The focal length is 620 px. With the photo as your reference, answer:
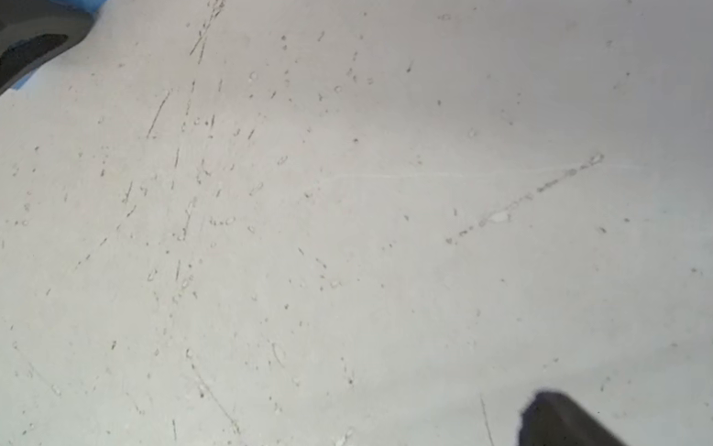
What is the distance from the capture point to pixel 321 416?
239mm

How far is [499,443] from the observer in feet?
0.747

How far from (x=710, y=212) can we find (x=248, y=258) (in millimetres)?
149

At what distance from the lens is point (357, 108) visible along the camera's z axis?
0.767 feet

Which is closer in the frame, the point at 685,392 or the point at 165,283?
the point at 685,392

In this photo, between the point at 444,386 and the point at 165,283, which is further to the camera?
the point at 165,283

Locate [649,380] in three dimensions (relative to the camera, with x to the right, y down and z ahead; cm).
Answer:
(8.3, 4.0, 21.9)

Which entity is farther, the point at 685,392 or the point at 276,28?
the point at 276,28

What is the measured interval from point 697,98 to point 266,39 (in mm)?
144

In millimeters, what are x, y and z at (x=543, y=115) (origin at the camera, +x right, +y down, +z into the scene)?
(60, -35, 221)

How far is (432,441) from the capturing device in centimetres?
23.2

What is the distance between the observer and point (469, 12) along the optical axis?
0.736ft

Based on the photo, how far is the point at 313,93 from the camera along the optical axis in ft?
0.776

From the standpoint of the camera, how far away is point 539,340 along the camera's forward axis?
0.736ft

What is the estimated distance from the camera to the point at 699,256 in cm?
21.5

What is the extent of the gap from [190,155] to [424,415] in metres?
0.122

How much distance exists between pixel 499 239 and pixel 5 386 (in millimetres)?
215

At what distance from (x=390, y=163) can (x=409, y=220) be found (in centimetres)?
1.9

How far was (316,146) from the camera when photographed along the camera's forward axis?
23.7cm

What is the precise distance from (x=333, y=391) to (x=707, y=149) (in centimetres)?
13.9

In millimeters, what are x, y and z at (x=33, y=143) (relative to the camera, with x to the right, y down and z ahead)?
(-150, -32, 265)
